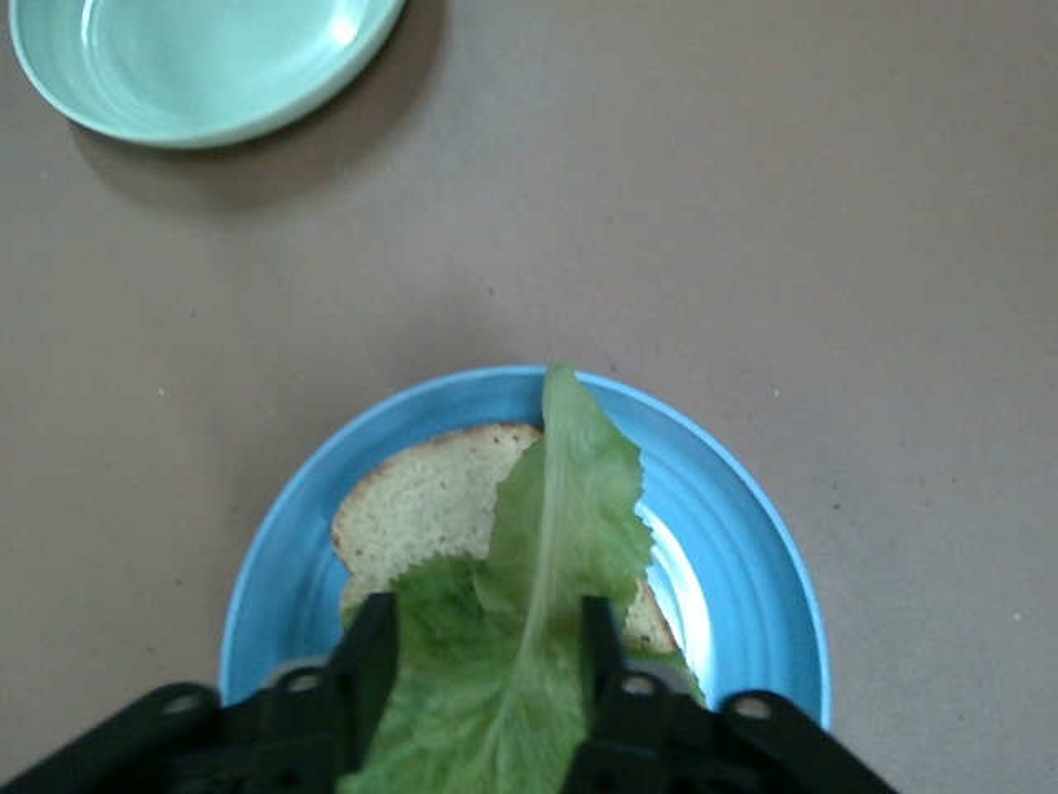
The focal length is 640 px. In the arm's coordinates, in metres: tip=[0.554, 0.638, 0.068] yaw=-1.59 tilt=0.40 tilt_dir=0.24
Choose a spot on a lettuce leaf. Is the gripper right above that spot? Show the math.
Lettuce leaf: at (483, 715)
Where the gripper would land: (511, 622)
Offset right in the picture ≈ -0.008 m
Offset up in the picture ≈ -0.027 m
Picture right, in the arm's axes = (cos(yaw), sin(yaw)) = (cos(-1.59), sin(-1.59)) = (-0.019, -1.000)
Picture up, in the arm's axes = (-sin(yaw), cos(yaw)) = (1.000, -0.019)
Move = offset right × picture right + offset up × picture up = -0.008 × (-0.019, -1.000) + (-0.027) × (1.000, -0.019) = (-0.027, 0.009) m
Goal = tip + move = (0.554, 0.638) + (-0.027, 0.009) = (0.527, 0.647) m
Length of the move = √((-0.027)² + 0.009²) = 0.028 m
Lined up (within 0.02 m)? 0.028 ≥ 0.02, so no
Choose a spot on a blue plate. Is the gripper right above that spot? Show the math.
Blue plate: at (729, 578)
Where the gripper would land: (511, 622)
Offset right in the picture ≈ 0.073 m
Offset up in the picture ≈ 0.012 m
Picture right, in the arm's axes = (cos(yaw), sin(yaw)) = (cos(-1.59), sin(-1.59)) = (-0.019, -1.000)
Picture up, in the arm's axes = (-sin(yaw), cos(yaw)) = (1.000, -0.019)
Move = offset right × picture right + offset up × picture up = 0.073 × (-0.019, -1.000) + 0.012 × (1.000, -0.019) = (0.011, -0.073) m
Goal = tip + move = (0.554, 0.638) + (0.011, -0.073) = (0.565, 0.565) m
Length of the move = √(0.011² + (-0.073)²) = 0.074 m
Lined up (within 0.02 m)? 0.074 ≥ 0.02, so no
